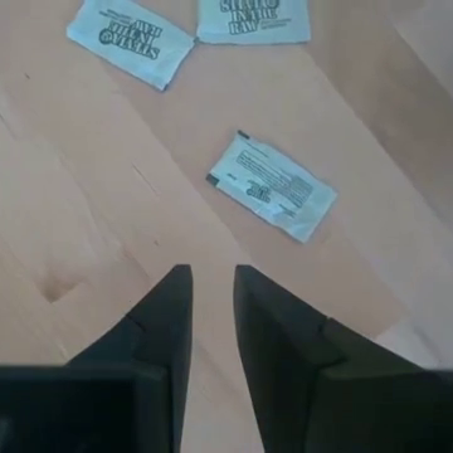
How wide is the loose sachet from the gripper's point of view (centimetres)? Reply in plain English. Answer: 3.5 centimeters
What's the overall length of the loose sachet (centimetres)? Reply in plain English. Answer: around 6.1 centimeters
